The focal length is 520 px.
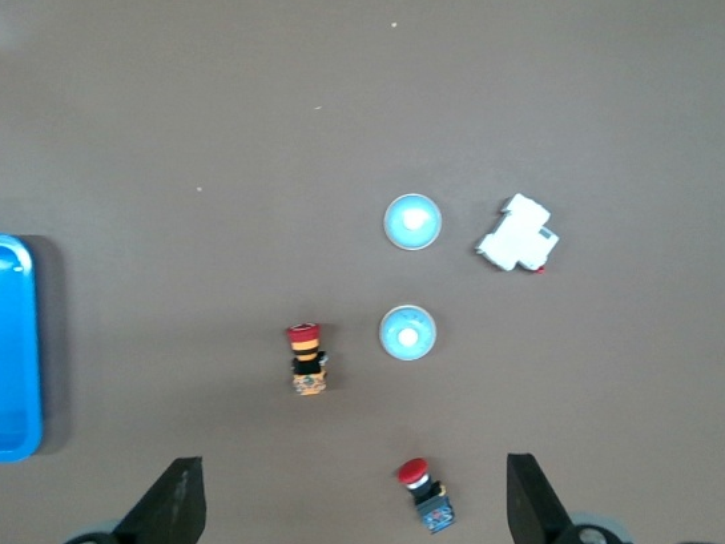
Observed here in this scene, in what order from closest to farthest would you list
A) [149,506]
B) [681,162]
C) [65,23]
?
[149,506] < [681,162] < [65,23]

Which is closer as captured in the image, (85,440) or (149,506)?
(149,506)

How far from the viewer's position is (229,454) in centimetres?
62.5

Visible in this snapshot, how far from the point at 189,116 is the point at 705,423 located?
2.313ft

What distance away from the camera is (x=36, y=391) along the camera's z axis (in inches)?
23.78

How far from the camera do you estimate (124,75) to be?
61.0cm

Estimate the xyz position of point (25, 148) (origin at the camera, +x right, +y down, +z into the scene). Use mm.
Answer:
(-395, -146, 623)

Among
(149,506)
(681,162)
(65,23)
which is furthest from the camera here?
(65,23)

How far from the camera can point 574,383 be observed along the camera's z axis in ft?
1.938

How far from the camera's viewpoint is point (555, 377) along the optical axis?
59.2 cm

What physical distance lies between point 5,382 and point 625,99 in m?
0.804

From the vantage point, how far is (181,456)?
62.9 centimetres

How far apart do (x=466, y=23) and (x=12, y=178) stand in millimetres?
560

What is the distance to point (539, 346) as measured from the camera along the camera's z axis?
1.941 ft

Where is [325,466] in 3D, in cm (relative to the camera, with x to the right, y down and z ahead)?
(-4.4, 23.3, 61.7)

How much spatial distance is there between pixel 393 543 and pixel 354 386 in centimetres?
19.9

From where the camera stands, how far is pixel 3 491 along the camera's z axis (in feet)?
2.122

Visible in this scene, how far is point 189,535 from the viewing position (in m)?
0.137

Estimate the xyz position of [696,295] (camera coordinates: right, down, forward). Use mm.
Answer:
(388, 28, 575)

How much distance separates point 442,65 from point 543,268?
0.259m

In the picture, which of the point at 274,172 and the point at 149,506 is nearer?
the point at 149,506

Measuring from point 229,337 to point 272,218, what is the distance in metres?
0.149

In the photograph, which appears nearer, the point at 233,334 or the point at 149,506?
the point at 149,506
